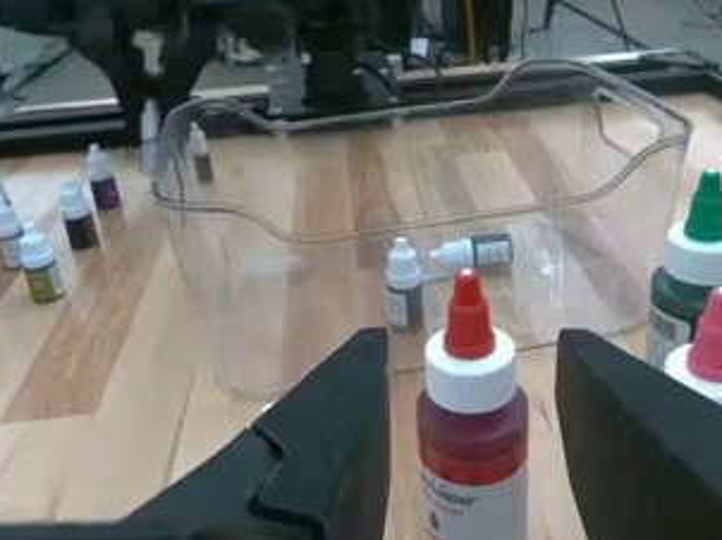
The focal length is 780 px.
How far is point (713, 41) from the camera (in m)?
2.816
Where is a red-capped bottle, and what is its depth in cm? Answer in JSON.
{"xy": [469, 436], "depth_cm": 22.5}
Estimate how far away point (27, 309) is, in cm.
46.1
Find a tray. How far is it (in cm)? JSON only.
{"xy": [433, 268], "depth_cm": 33.9}
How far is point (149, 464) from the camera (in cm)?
33.3
